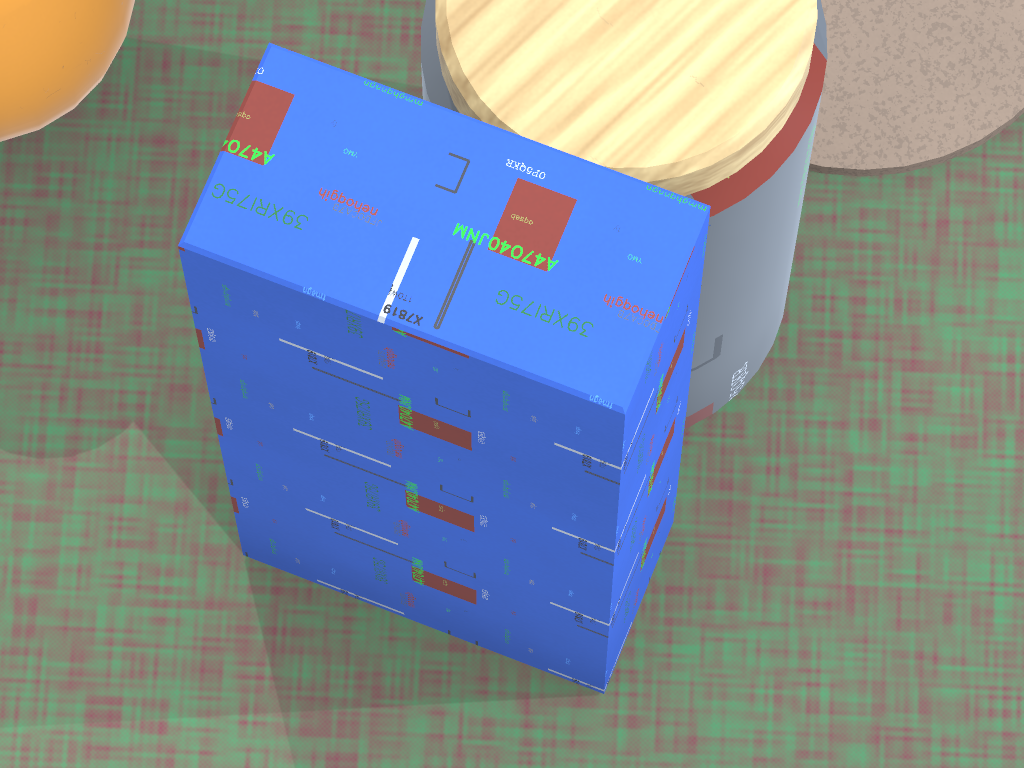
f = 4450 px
[INFO] depth reading for the box at pixel column 445, row 362: 739 millimetres
[INFO] pixel column 993, row 328 vs pixel column 254, row 364 closest: Pixel column 254, row 364
[INFO] range to pixel column 530, row 610: 864 millimetres
[INFO] pixel column 255, row 546 camera depth: 901 millimetres
[INFO] real distance pixel column 280, row 397 to the box at pixel column 445, row 362: 65 millimetres
[INFO] pixel column 746, row 263 camera distance: 836 millimetres
[INFO] range pixel column 255, row 546 to pixel column 530, row 610: 68 millimetres
[INFO] real distance pixel column 993, row 328 to pixel column 769, row 214: 122 millimetres
